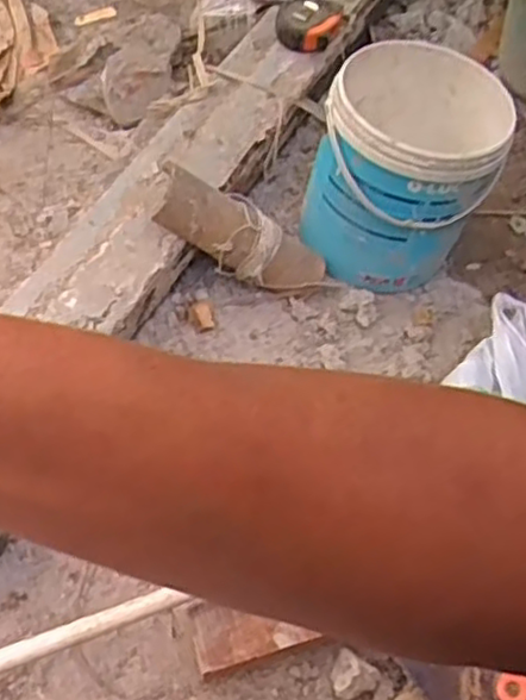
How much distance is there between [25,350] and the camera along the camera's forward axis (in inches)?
6.42

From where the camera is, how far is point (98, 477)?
0.175 meters

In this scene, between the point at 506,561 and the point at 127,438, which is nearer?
the point at 127,438

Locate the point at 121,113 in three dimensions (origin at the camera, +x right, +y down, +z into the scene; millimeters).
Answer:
(-176, -295, 1008)

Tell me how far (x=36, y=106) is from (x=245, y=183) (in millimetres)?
280

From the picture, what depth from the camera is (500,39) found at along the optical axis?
3.606 feet

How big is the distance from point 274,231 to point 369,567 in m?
0.640

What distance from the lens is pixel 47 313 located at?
2.407 ft

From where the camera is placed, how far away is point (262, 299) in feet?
2.799

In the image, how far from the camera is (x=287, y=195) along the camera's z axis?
0.950m

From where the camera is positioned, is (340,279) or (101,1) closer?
(340,279)

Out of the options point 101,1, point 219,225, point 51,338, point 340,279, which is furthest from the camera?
point 101,1

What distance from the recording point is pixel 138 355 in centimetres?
18.4

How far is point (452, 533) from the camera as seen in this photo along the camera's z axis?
0.696ft

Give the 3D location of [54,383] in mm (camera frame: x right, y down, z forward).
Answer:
(-43, 7, 165)

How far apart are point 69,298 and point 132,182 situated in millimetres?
163

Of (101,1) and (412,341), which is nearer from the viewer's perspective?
(412,341)

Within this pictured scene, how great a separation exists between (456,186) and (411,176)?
5.1 centimetres

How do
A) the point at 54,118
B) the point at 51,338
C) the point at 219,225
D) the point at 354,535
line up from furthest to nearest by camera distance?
the point at 54,118, the point at 219,225, the point at 354,535, the point at 51,338

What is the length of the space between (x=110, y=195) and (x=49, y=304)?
15.3 centimetres

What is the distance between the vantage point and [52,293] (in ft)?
2.468

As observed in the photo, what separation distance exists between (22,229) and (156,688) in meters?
0.503

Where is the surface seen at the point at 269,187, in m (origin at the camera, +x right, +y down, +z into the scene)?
(0.007, -0.190, 0.954)
